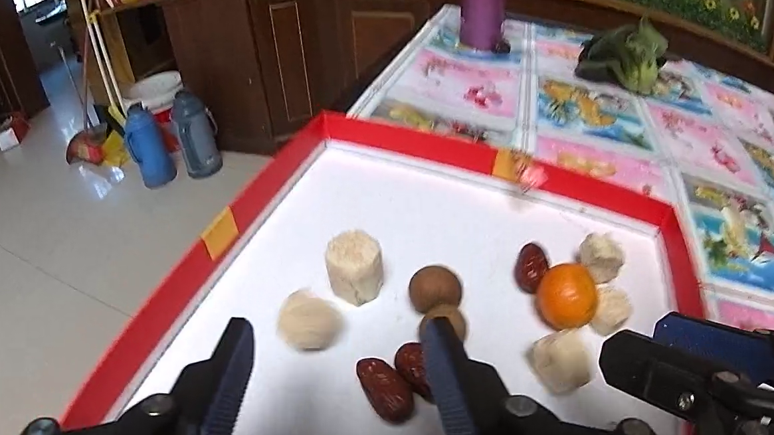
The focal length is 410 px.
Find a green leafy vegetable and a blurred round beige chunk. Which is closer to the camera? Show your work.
Green leafy vegetable: at (624, 60), depth ≈ 36.5 cm
Blurred round beige chunk: at (309, 329), depth ≈ 17.2 cm
Compare the depths: 17.2 < 36.5
Closer to the camera: blurred round beige chunk
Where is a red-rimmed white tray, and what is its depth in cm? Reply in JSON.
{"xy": [235, 226], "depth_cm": 21.7}
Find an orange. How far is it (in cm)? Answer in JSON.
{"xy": [567, 296], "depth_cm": 16.3}
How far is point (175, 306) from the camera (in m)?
0.182
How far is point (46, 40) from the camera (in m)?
2.967
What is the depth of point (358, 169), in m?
0.275
